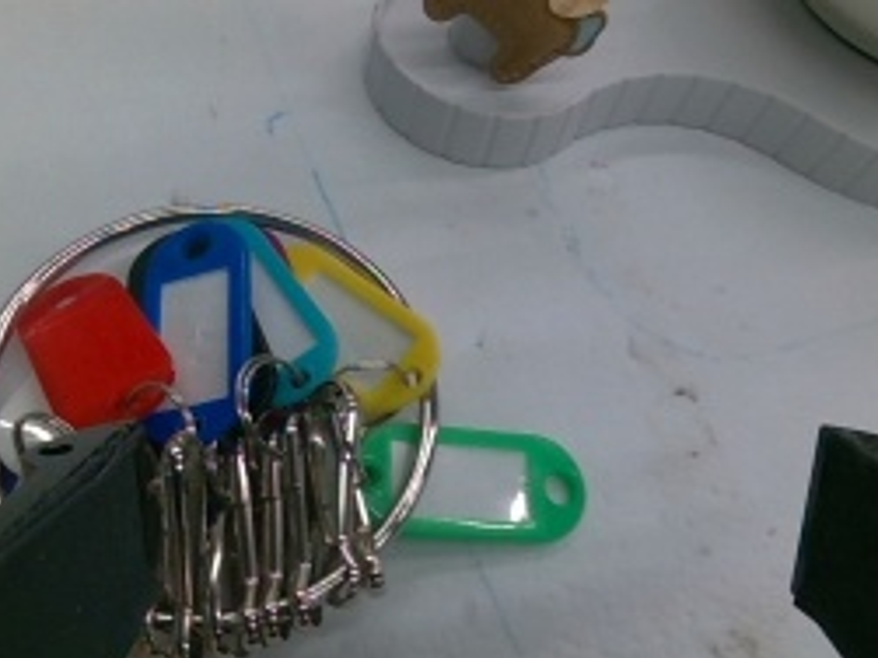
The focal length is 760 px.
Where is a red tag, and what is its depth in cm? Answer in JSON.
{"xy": [96, 355], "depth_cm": 13.7}
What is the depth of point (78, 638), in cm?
7.7
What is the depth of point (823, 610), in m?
0.094
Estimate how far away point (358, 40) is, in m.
0.202
